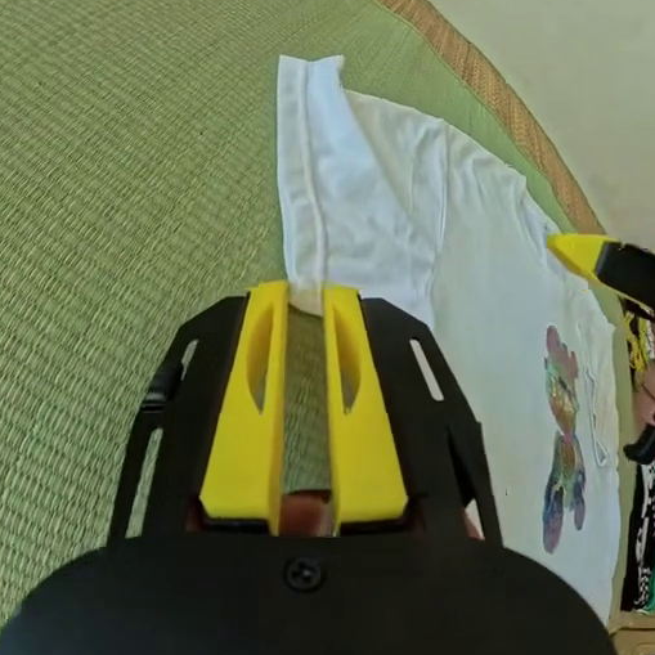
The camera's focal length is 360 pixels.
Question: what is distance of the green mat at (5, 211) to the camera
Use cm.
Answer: About 14 cm.

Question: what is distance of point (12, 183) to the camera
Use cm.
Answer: About 15 cm.

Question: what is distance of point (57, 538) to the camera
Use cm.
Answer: About 13 cm.

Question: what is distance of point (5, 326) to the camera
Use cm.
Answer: About 14 cm.

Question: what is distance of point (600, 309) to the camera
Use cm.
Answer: About 70 cm.

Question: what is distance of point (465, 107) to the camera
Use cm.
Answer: About 52 cm.

